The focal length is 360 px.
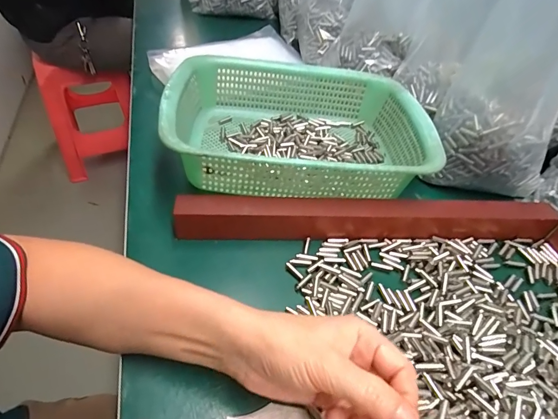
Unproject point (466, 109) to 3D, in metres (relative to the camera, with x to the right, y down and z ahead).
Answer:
(0.212, -0.114, 0.407)

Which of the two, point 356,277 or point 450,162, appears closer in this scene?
point 356,277

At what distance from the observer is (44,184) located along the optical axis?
145.0 centimetres

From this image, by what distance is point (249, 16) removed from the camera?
78.3cm

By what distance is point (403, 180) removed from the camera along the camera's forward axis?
14.91 inches

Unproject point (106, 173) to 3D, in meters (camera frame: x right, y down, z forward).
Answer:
(-0.713, -0.148, 1.454)

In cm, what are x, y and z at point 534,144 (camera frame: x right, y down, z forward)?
(27.3, -6.9, 38.7)

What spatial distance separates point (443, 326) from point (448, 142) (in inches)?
8.30

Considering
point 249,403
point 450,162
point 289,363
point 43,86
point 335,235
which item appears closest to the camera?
point 289,363

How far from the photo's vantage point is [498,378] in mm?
275

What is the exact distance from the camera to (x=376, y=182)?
0.37 meters

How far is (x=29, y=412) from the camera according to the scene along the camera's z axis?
40.0 cm

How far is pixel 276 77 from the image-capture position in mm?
490

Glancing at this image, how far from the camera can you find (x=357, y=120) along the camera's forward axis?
1.724 ft

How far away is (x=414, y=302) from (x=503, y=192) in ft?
0.67

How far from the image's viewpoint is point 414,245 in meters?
0.37

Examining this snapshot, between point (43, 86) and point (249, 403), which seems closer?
point (249, 403)

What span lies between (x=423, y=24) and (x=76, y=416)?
646mm

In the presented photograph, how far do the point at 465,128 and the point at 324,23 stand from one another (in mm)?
349

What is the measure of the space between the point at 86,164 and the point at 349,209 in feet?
4.49

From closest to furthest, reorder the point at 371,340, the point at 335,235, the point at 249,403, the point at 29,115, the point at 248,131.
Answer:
1. the point at 371,340
2. the point at 249,403
3. the point at 335,235
4. the point at 248,131
5. the point at 29,115

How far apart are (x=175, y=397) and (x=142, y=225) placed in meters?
0.17

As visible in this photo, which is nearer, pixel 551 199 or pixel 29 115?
pixel 551 199
